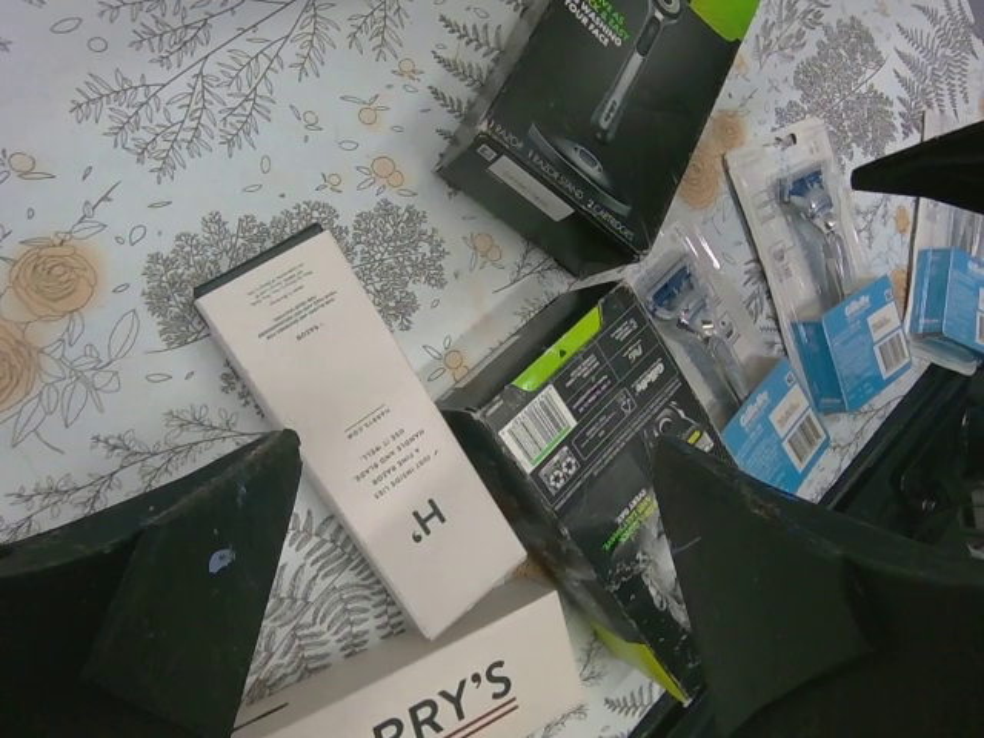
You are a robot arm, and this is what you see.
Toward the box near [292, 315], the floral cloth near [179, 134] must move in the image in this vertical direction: down.
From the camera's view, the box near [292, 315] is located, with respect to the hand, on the left.
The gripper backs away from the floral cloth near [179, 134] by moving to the right.
